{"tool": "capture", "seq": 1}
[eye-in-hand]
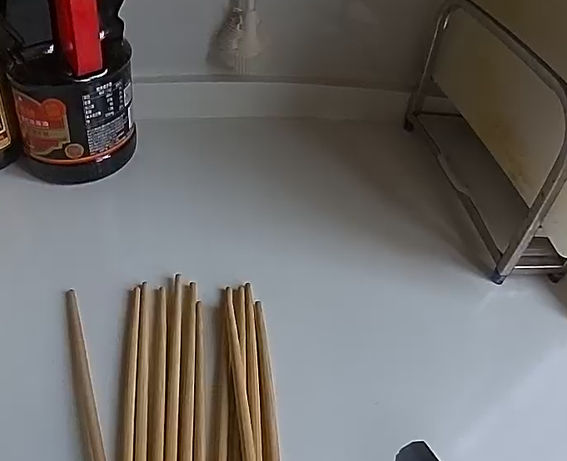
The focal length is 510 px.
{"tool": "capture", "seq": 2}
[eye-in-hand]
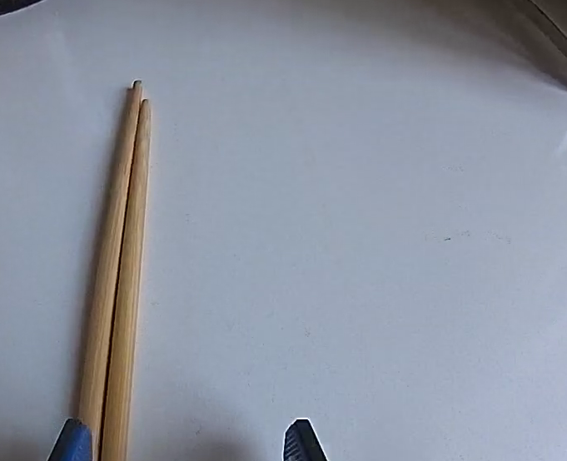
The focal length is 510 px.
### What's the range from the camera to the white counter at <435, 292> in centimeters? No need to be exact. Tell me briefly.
The depth is 17cm.

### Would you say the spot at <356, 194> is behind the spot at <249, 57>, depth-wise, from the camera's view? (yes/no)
no

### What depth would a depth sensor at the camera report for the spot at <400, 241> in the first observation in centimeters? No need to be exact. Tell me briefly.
Looks like 42cm.

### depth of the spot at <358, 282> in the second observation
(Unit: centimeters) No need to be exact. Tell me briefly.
Estimated at 17cm.

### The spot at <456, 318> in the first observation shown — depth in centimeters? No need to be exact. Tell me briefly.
37cm, roughly.

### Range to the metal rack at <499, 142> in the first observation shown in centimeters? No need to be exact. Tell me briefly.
Close to 40cm.

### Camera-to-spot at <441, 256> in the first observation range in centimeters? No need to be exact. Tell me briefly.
It's roughly 41cm from the lens.

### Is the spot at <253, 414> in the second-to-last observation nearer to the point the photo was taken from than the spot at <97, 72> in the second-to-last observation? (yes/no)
yes

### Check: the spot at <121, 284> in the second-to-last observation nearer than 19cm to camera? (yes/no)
no

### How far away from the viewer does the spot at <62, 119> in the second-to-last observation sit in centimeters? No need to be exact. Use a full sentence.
The camera is 36cm from the spot at <62, 119> in the second-to-last observation.

